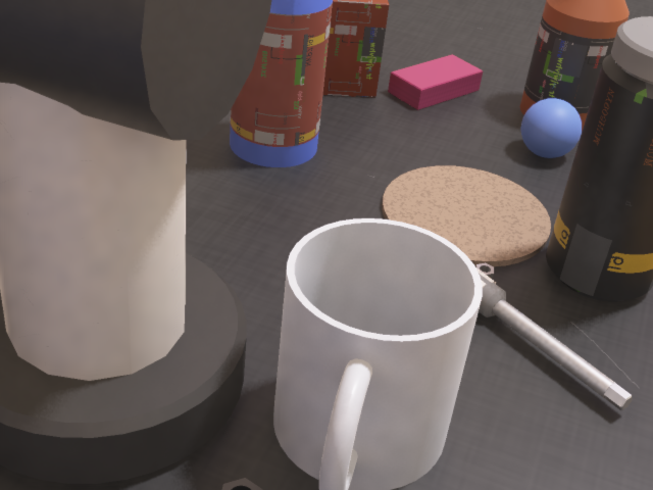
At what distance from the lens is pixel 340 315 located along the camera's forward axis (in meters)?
0.420

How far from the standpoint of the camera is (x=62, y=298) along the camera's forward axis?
34.4cm

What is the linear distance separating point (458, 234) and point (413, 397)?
0.648 ft

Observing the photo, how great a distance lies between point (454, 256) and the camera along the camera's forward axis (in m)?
0.381

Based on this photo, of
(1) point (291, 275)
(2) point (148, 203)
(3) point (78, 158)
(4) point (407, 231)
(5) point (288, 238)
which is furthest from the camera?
(5) point (288, 238)

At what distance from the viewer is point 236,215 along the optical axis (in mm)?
533

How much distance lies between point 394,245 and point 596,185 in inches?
5.12

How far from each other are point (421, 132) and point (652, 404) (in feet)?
0.877

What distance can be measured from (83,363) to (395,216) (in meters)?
0.234

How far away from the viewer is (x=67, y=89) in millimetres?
280

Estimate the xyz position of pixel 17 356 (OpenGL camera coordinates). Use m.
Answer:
(-0.127, -0.046, -0.375)

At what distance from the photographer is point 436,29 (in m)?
0.790

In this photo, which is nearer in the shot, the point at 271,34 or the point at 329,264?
the point at 329,264

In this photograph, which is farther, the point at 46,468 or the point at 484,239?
the point at 484,239

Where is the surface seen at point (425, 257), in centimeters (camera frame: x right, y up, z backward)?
(4.3, -0.5, -39.4)

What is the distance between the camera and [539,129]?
60.2cm

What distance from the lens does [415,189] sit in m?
0.568
